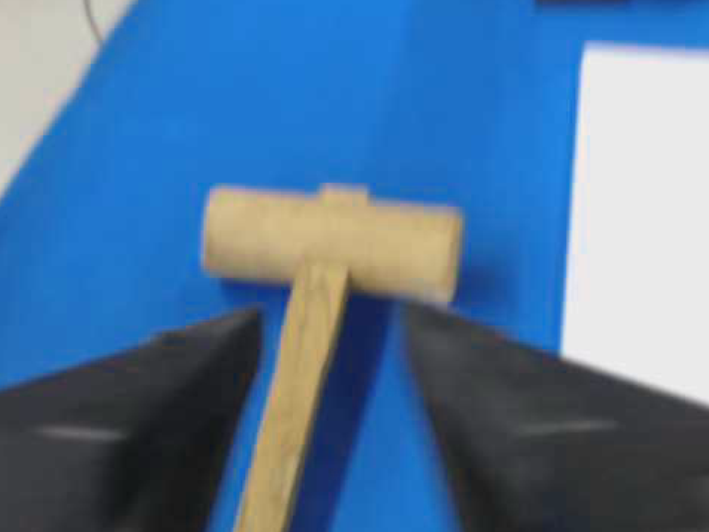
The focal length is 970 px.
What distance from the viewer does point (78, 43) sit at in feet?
6.762

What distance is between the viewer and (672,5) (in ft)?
1.962

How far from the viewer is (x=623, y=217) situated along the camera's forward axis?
1.517 ft

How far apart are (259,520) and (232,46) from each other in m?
0.337

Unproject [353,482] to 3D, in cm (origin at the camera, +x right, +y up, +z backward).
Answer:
(-0.1, -8.4, -37.6)

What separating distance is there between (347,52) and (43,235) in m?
0.213

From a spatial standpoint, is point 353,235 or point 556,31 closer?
point 353,235

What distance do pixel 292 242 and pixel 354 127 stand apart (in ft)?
0.422

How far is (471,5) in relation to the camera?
612 millimetres

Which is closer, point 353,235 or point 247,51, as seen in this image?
point 353,235

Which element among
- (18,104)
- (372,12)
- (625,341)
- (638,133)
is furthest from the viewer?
(18,104)

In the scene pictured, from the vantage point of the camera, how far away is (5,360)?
0.429 meters

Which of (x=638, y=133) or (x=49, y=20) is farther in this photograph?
(x=49, y=20)

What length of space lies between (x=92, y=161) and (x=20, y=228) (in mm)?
57

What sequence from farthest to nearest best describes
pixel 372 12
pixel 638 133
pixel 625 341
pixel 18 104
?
1. pixel 18 104
2. pixel 372 12
3. pixel 638 133
4. pixel 625 341

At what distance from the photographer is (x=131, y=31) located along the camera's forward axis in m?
0.611

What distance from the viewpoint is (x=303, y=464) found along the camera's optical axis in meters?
0.371

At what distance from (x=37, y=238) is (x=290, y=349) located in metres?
0.167

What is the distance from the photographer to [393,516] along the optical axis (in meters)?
0.364

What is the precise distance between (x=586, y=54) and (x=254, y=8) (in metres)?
0.213

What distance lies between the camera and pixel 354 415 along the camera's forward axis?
0.398 m

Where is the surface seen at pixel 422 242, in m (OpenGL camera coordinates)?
(0.029, 0.010, -0.412)

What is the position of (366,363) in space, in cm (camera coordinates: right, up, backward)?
(0.5, -4.2, -41.6)
